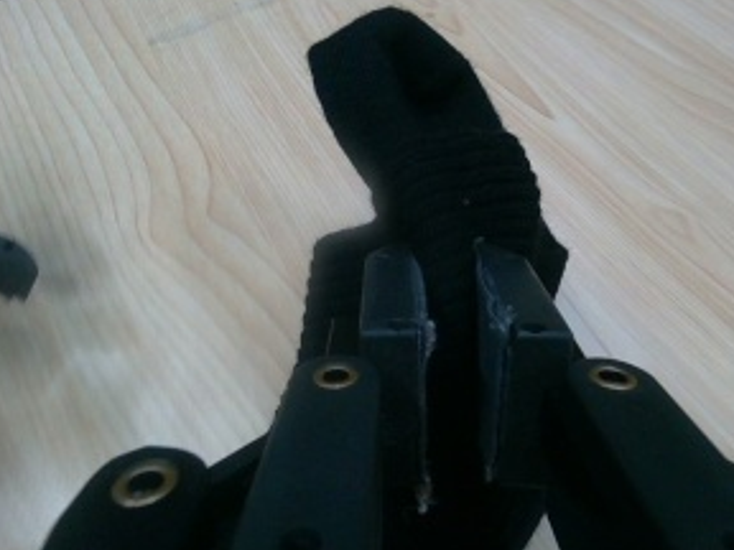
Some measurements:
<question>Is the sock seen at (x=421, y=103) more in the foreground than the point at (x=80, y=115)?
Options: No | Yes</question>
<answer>Yes</answer>
